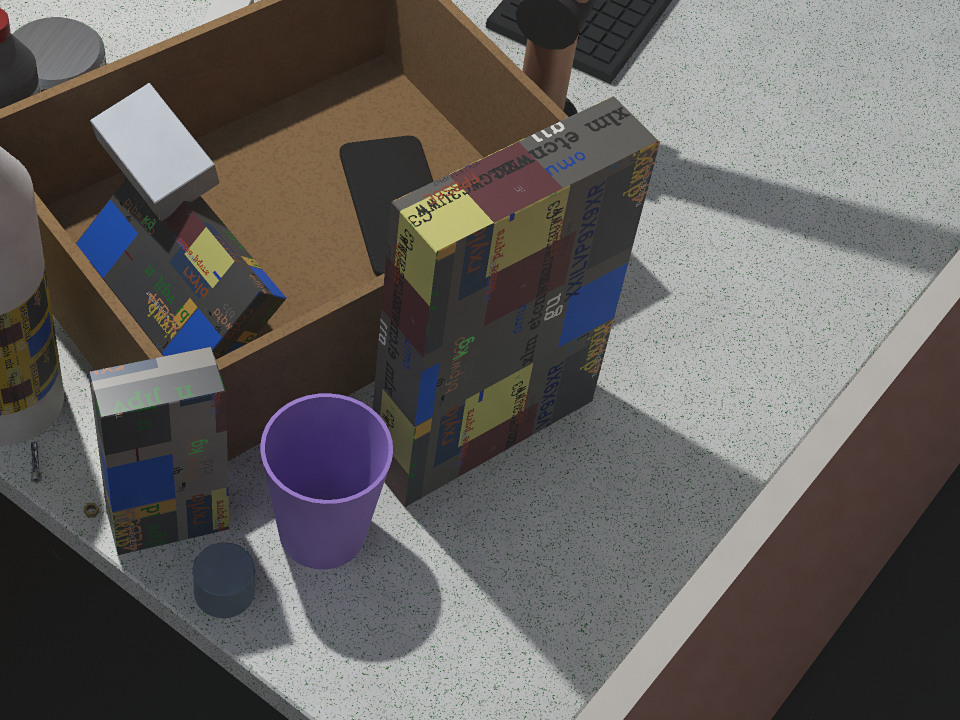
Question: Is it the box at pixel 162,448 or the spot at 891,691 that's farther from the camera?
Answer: The spot at 891,691

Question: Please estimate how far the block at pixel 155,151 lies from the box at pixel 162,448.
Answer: Approx. 0.27 m

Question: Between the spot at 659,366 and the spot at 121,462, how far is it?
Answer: Approx. 0.46 m

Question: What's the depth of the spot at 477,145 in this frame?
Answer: Approx. 1.54 m

